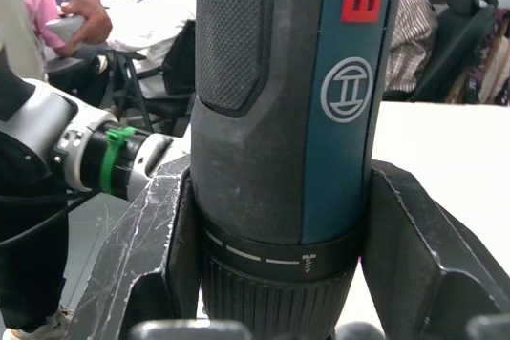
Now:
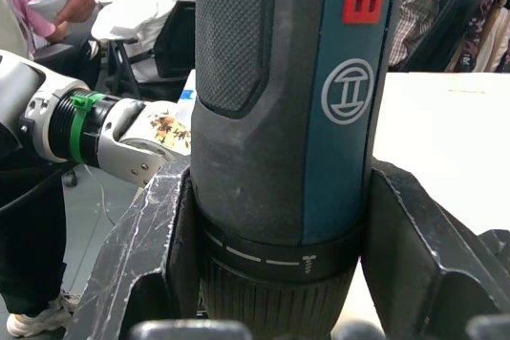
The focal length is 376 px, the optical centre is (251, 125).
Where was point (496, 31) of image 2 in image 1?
[499, 59]
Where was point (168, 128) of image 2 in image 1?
hidden
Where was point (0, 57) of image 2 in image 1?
[34, 87]
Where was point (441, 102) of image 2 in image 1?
[447, 131]
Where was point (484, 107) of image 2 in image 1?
[489, 137]
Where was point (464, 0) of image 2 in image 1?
[468, 29]
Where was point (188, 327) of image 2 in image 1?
on the gripper
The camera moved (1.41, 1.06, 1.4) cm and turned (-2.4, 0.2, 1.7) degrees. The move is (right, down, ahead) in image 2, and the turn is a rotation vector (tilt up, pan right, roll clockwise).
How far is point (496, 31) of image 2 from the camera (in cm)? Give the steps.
Match in image 1: (499, 59)
Lens distortion: small
Corrected for the turn = (499, 59) rotated by (2.4, -0.2, -1.7) degrees = (497, 35)
Shift in y = 35 - 31 = 4 px, too small to triangulate
Depth by eye ≈ 103.7 cm
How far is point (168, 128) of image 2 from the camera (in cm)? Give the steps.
Match in image 1: hidden, so can't triangulate
Depth by eye ≈ 25.2 cm
